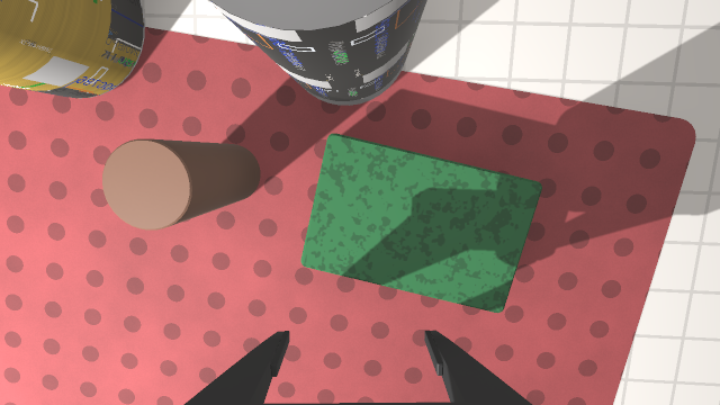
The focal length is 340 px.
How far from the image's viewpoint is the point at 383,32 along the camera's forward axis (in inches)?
3.22

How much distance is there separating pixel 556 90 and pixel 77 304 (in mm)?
286

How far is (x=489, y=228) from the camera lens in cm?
15.0

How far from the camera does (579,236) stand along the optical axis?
18.1cm

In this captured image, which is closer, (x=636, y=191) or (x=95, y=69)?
(x=95, y=69)

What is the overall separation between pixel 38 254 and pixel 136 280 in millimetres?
57

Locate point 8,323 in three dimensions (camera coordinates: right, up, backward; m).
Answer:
(-0.206, -0.071, -0.202)

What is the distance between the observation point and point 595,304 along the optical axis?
18.6 cm

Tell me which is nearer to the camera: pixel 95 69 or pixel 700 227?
pixel 95 69

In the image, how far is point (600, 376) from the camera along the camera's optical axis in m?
0.192

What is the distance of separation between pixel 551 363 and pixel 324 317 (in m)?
0.130

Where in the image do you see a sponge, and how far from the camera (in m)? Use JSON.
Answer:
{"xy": [419, 223], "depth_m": 0.151}

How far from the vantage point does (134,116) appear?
0.182 m

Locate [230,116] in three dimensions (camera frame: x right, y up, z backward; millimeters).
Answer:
(-68, 45, -180)

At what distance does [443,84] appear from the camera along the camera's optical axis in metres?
0.173

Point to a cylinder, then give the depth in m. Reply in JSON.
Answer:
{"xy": [176, 180], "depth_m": 0.113}

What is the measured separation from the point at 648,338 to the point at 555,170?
10.8 cm

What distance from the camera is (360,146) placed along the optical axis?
0.147 m
